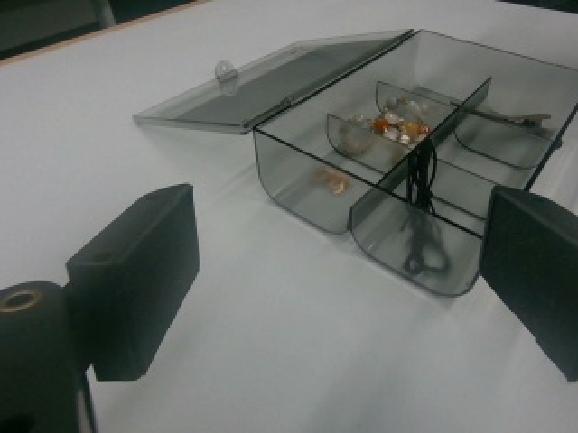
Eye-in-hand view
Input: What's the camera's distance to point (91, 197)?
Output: about 9.1 in
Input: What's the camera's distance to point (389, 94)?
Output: about 10.5 in
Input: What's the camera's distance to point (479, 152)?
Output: about 9.7 in
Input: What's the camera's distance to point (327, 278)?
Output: about 7.2 in
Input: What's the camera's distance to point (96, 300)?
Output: about 2.7 in
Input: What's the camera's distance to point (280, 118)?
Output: about 8.2 in
